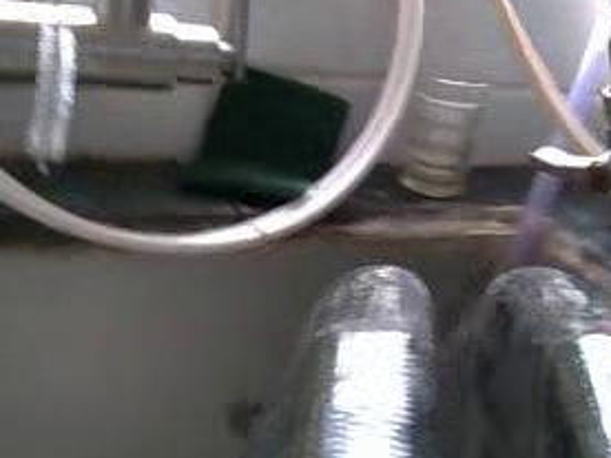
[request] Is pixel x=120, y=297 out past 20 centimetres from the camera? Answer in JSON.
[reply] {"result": true}
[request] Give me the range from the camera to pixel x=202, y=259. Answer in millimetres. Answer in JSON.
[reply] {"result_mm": 397}
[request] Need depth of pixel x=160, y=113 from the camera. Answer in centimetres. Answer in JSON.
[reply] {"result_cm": 41.2}
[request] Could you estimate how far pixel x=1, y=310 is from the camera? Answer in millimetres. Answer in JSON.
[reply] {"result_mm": 374}
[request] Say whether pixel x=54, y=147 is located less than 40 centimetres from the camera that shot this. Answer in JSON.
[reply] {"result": true}
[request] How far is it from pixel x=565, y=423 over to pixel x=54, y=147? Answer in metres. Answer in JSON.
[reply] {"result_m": 0.286}
